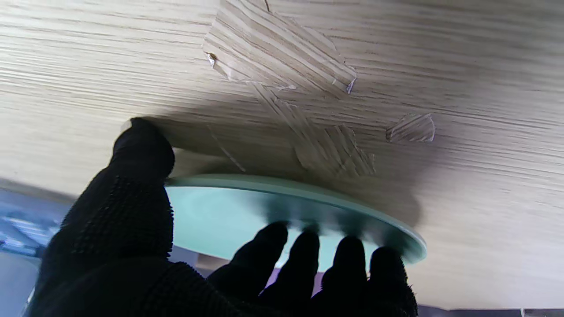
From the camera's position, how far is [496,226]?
13.8 cm

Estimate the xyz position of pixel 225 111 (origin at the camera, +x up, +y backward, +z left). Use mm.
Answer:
(19, -87, 17)

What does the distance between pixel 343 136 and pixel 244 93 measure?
39 millimetres

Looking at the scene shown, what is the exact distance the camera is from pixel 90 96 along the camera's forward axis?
3.56 inches

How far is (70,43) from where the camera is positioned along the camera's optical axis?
71mm

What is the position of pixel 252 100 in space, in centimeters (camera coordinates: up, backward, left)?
(2.1, -8.0, 0.7)

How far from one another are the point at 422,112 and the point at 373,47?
29mm

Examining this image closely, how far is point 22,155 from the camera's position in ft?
0.485

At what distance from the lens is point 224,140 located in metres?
0.102

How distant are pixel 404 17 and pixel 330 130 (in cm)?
4.1

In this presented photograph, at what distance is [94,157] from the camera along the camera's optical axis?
135 mm

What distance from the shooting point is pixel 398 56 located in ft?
0.197

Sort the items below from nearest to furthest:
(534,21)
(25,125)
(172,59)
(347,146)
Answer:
(534,21) → (172,59) → (347,146) → (25,125)

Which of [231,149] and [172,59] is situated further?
[231,149]

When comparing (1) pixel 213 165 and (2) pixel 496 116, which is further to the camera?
(1) pixel 213 165

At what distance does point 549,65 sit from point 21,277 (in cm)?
32.3

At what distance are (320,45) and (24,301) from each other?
28.9 centimetres

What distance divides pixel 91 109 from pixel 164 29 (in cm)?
5.9

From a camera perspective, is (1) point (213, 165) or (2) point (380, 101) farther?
(1) point (213, 165)

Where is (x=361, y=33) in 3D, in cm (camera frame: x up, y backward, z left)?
(3.1, -5.7, -2.1)

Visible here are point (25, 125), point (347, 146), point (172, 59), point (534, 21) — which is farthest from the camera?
point (25, 125)

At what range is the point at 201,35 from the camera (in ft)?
0.206

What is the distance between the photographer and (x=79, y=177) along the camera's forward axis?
167 mm
